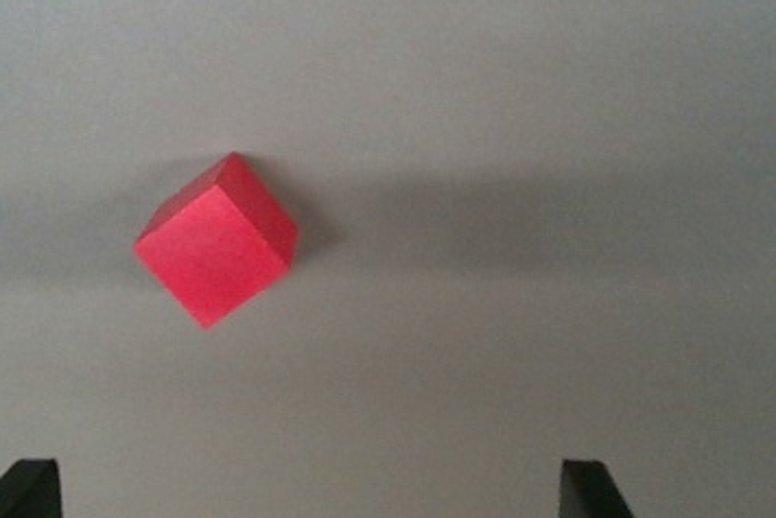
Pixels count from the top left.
Please report the distance between the fingertips and the red cube.
Answer:
9.3 cm.
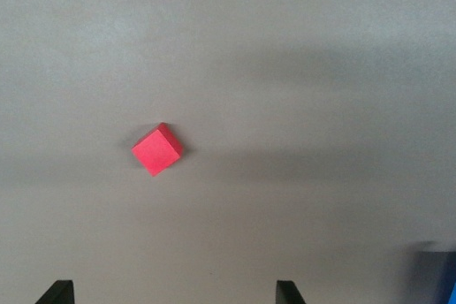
Please report the distance between the fingertips and the red cube.
Answer:
17.9 cm.
